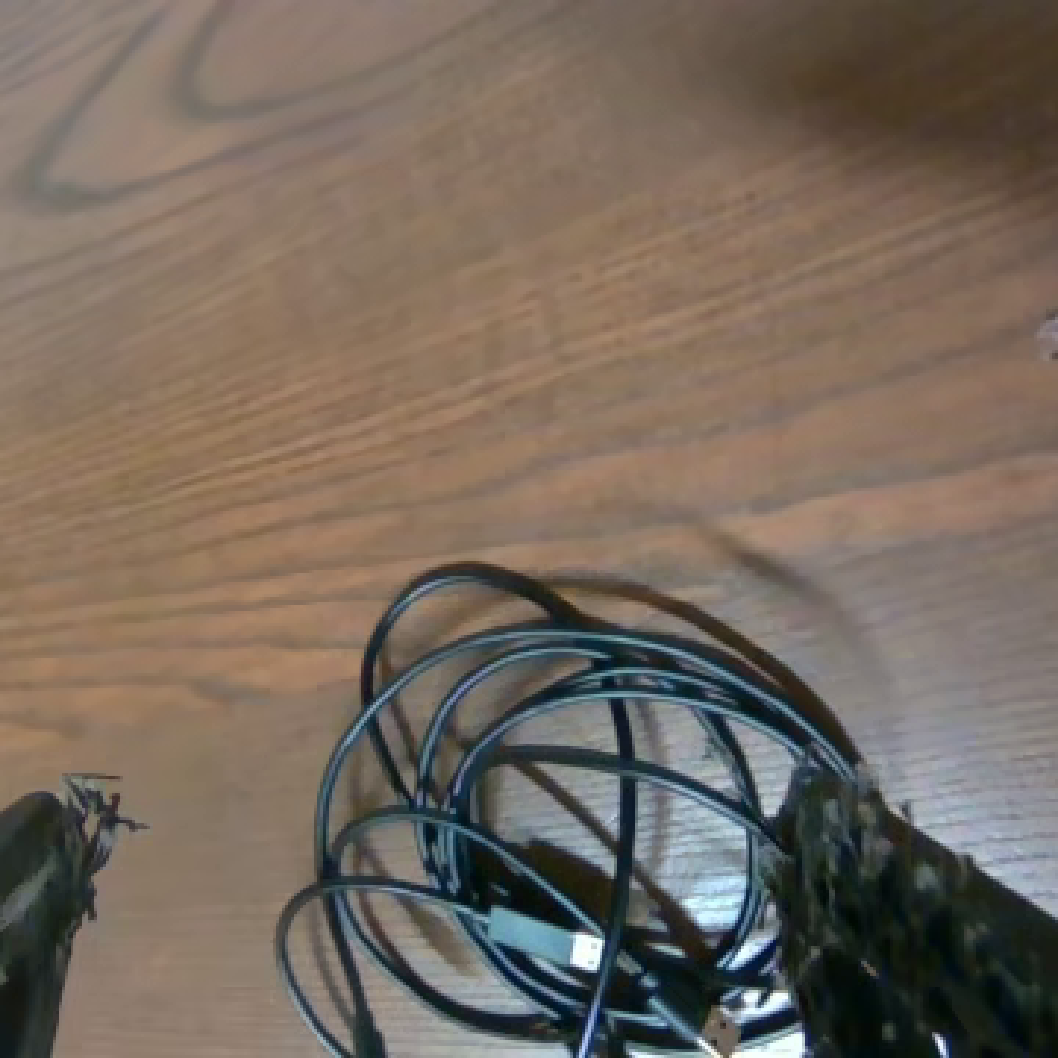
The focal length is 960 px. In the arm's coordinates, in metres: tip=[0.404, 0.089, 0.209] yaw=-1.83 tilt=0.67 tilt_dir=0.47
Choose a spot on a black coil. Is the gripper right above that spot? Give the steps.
Black coil: at (536, 918)
Going straight down, the gripper lands at: (735, 682)
Error right in the picture ≈ -0.058 m
Error up in the picture ≈ -0.075 m
Picture right, in the arm's axes = (cos(yaw), sin(yaw)) = (cos(-1.83), sin(-1.83)) = (-0.256, -0.967)
Picture up, in the arm's axes = (-sin(yaw), cos(yaw)) = (0.967, -0.256)
Move = error right · picture right + error up · picture up = -0.058 · (-0.256, -0.967) + (-0.075) · (0.967, -0.256) = (-0.058, 0.075) m
Target = tip + move = (0.404, 0.089) + (-0.058, 0.075) = (0.346, 0.164) m
Length of the move = √((-0.058)² + 0.075²) = 0.095 m
Lined up (within 0.02 m)? 0.095 ≥ 0.02, so no
